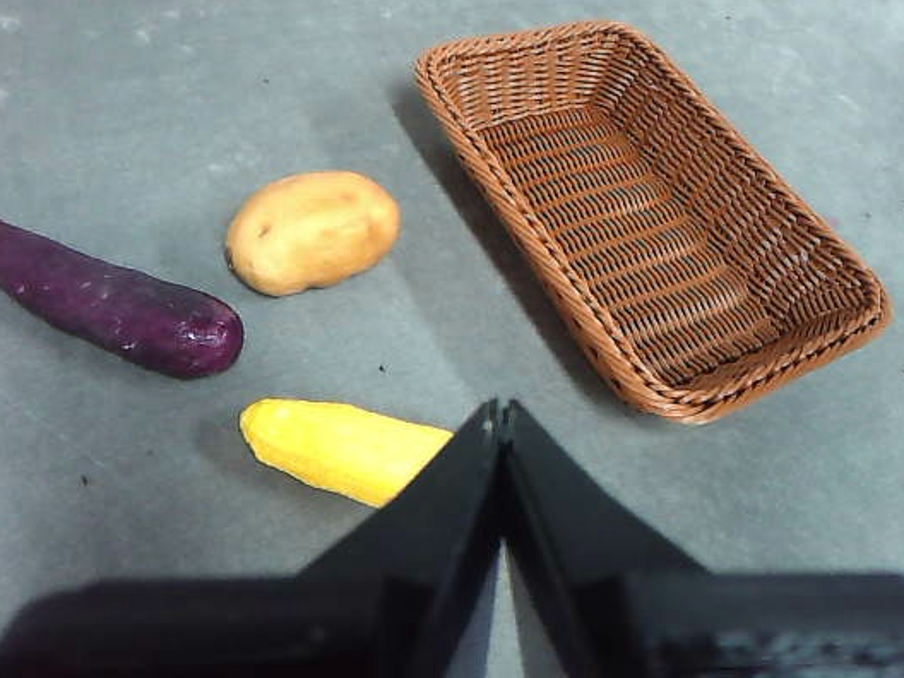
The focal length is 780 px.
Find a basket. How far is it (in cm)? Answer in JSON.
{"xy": [702, 288], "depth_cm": 49.9}
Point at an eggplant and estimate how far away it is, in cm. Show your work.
Position in the image: (170, 327)
Edges: (68, 332), (95, 260)
Apparent size = sqrt((95 - 68)**2 + (332 - 260)**2) = 77 px
Physical size ~ 3.6 cm
Distance = focal length * physical size / apparent size = 780 * 3.6 / 77 = 36.5 cm
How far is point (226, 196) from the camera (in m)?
0.464
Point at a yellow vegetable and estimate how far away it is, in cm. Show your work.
Position in the image: (360, 454)
Edges: (329, 488), (350, 407)
Apparent size = sqrt((350 - 329)**2 + (488 - 407)**2) = 84 px
Physical size ~ 3.7 cm
Distance = focal length * physical size / apparent size = 780 * 3.7 / 84 = 34.4 cm
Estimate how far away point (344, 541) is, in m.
0.085
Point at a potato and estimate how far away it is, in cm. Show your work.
Position in the image: (307, 231)
Edges: (226, 249), (398, 210)
Apparent size = sqrt((398 - 226)**2 + (249 - 210)**2) = 176 px
Physical size ~ 9.2 cm
Distance = focal length * physical size / apparent size = 780 * 9.2 / 176 = 40.8 cm
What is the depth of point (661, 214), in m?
0.531
